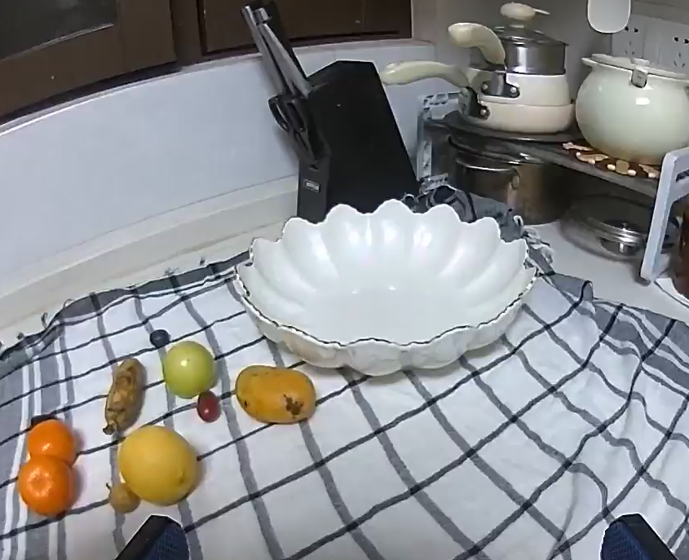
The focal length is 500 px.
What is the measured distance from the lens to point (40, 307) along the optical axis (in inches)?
23.93

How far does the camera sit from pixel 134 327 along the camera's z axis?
539mm

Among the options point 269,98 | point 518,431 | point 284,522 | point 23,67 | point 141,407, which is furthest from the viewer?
point 269,98

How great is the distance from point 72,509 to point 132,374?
14.0cm

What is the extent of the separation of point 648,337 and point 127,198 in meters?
0.66

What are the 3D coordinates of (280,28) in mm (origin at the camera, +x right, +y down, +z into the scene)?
(-80, -298, 539)

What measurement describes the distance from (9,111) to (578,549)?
0.78 meters

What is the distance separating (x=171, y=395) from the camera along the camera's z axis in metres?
0.43

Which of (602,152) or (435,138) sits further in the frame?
(435,138)

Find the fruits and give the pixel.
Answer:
(159, 463)

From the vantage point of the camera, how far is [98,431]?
0.40 m

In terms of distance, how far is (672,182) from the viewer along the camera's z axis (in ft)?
1.51

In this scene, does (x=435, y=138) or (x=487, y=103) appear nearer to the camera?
(x=487, y=103)

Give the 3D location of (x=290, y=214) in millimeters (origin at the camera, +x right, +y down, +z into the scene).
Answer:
(-82, -100, 760)

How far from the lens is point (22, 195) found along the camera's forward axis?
1.834ft

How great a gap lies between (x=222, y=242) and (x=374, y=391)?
395 millimetres

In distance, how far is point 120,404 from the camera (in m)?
0.39

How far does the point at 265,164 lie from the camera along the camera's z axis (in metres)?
0.73
